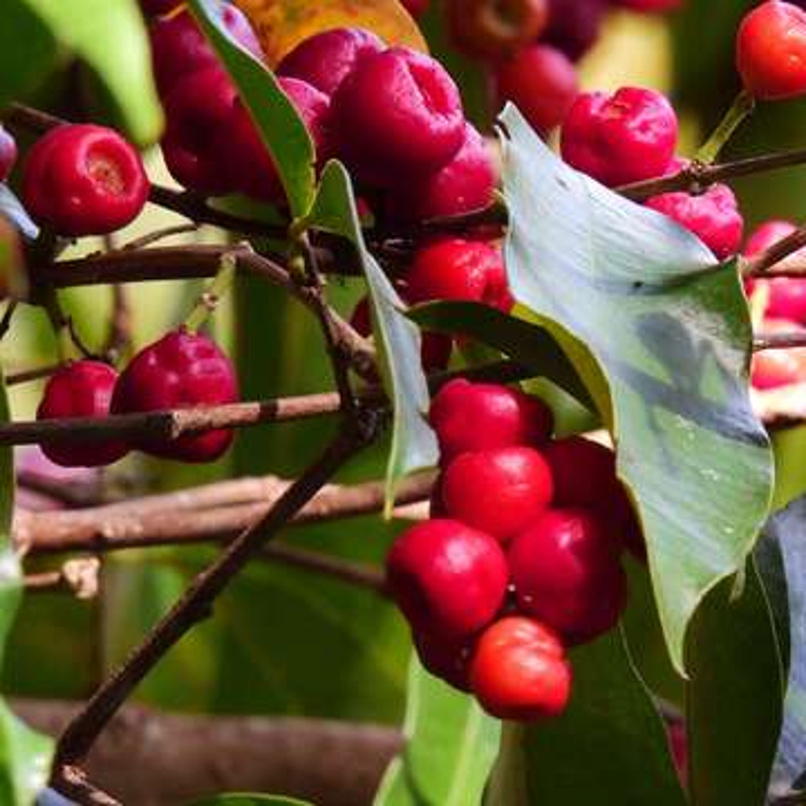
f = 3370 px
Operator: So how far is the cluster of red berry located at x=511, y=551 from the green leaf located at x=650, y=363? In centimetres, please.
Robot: Approximately 3.0 centimeters
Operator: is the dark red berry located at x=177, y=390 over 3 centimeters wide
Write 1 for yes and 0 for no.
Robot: 0
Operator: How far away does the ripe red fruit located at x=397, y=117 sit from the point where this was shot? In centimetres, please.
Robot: Approximately 42.1 centimeters
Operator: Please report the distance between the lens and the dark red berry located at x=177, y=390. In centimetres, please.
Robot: Approximately 43.4 centimeters
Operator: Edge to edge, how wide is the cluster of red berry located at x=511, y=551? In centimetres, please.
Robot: Approximately 3.0 centimeters
